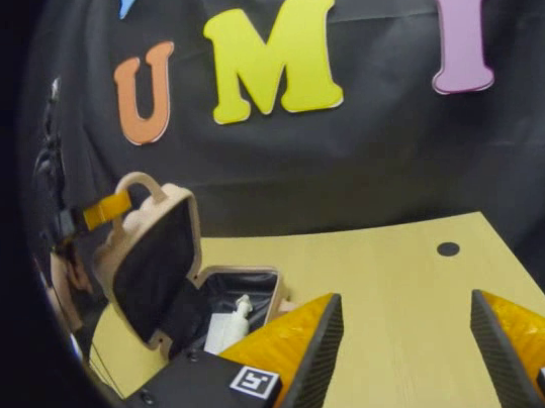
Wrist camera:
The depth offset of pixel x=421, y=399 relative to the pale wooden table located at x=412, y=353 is -92 mm.
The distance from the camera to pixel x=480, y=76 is 614 mm.
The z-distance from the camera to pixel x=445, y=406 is 359 mm.
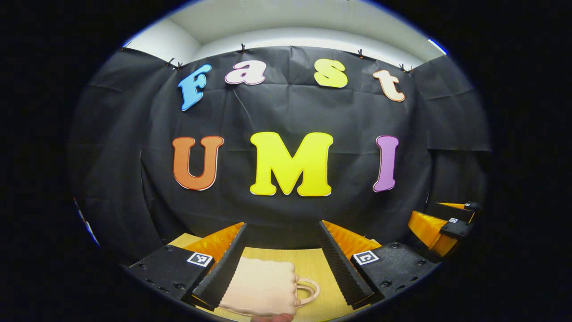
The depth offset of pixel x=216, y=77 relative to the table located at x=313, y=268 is 152 mm.
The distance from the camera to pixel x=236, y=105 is 575 mm.
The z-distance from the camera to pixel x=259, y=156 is 564 mm.
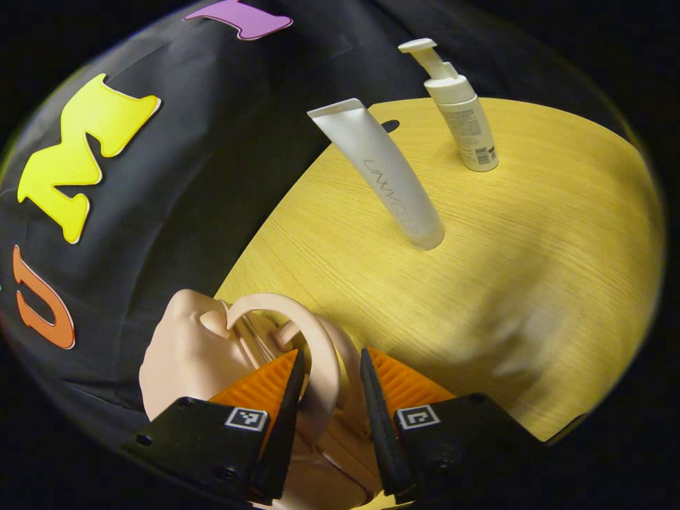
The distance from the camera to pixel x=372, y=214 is 273 mm.
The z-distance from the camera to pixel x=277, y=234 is 380 mm.
